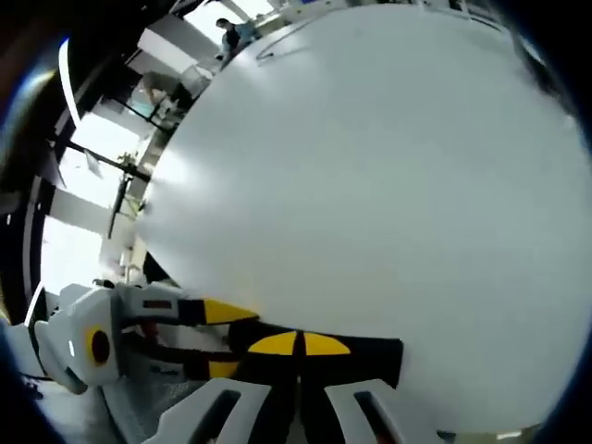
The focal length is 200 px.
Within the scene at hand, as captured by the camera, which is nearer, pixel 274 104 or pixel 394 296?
pixel 394 296

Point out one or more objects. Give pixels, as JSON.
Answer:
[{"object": "remote", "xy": [375, 356]}]

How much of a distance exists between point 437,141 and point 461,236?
87 millimetres

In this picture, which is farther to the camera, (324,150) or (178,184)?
(178,184)

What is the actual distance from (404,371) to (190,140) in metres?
0.63

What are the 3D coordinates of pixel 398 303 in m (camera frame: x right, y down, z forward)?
(0.068, 0.045, 0.116)

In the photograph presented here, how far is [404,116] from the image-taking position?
0.14m

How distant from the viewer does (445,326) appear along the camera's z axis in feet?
0.31

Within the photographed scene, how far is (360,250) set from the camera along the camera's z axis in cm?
14.0

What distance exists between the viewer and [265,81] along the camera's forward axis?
1.042 feet

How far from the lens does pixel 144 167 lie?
155.4 centimetres

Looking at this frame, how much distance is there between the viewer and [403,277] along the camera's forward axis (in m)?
0.12

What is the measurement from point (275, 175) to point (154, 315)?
183 mm

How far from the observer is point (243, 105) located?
0.32 m

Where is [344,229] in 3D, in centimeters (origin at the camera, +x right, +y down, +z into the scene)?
(3.6, -0.7, 15.1)

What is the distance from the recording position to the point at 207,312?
0.13 m

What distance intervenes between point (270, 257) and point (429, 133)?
0.19m

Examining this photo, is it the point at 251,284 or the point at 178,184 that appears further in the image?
the point at 178,184
